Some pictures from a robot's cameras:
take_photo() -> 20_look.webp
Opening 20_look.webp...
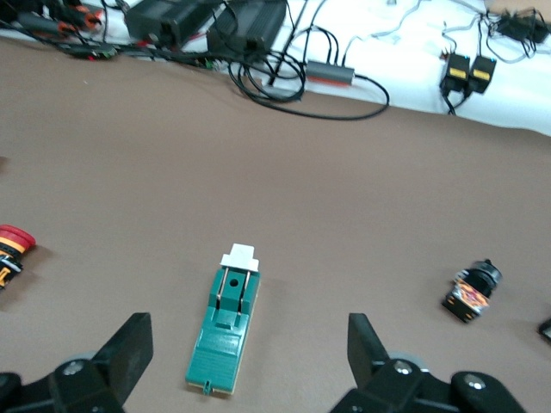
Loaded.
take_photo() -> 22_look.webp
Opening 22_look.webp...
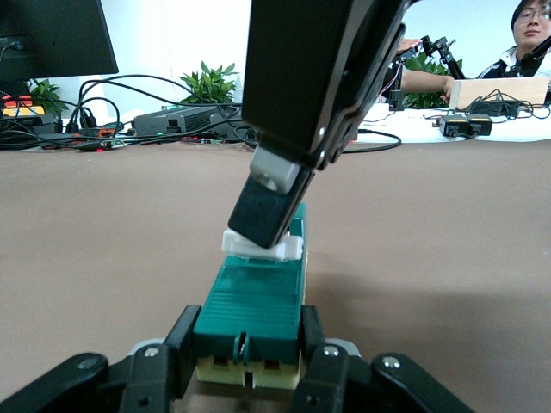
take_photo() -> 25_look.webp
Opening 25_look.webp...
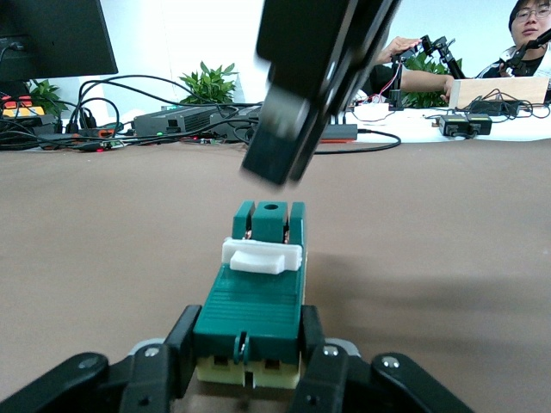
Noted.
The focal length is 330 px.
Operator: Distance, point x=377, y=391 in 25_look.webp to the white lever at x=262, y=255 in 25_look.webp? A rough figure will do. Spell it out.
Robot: eight centimetres
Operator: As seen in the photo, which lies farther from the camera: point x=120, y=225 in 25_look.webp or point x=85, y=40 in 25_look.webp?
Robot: point x=85, y=40 in 25_look.webp
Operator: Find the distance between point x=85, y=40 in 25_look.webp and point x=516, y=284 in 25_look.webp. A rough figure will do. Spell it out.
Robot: ninety-one centimetres
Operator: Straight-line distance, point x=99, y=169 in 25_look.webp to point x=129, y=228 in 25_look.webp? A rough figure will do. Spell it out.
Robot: twenty-seven centimetres
